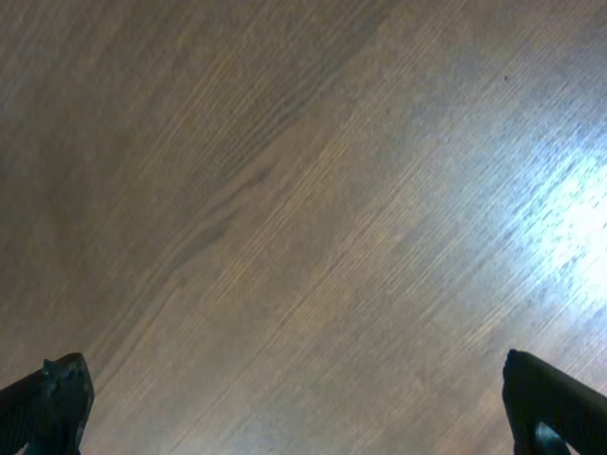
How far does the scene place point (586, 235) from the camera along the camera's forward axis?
0.905ft

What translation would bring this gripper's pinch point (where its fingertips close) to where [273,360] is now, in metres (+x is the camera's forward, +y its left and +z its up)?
(0.201, 0.018, -0.062)

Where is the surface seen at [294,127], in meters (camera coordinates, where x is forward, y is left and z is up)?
(0.268, 0.006, 0.066)

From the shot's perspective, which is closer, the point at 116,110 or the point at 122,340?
the point at 116,110

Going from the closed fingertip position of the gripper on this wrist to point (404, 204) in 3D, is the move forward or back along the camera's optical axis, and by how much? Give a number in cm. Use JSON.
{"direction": "forward", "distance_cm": 18.0}

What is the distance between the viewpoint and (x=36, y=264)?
0.287 m

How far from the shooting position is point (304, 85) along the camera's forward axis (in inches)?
10.36

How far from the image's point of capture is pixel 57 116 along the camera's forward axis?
0.270 meters

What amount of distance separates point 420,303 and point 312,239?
87 mm

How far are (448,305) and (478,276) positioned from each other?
0.093 ft

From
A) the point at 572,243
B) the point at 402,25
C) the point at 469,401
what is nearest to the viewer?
the point at 402,25

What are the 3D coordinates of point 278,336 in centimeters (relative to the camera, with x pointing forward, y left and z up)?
(29.2, 1.8, -7.8)

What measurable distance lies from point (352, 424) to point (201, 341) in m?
0.126

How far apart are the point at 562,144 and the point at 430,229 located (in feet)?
0.320

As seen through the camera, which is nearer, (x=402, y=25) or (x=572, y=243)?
(x=402, y=25)

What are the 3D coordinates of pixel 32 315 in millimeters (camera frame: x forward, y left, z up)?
(293, 201, -65)

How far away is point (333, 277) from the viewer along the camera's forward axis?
0.284 metres

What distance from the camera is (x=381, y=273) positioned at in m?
0.283

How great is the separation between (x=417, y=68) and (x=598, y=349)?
22.9 centimetres

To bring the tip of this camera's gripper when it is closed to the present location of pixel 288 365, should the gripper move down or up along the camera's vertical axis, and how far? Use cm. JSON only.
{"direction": "down", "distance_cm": 6.5}

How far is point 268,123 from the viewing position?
0.878 ft

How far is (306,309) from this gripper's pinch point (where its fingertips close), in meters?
0.195

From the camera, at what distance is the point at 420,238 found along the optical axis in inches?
10.96

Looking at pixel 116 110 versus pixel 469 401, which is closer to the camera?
pixel 116 110

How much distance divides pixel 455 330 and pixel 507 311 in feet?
0.122

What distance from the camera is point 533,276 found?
281mm

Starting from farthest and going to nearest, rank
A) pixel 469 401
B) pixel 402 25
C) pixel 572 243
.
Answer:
pixel 469 401
pixel 572 243
pixel 402 25
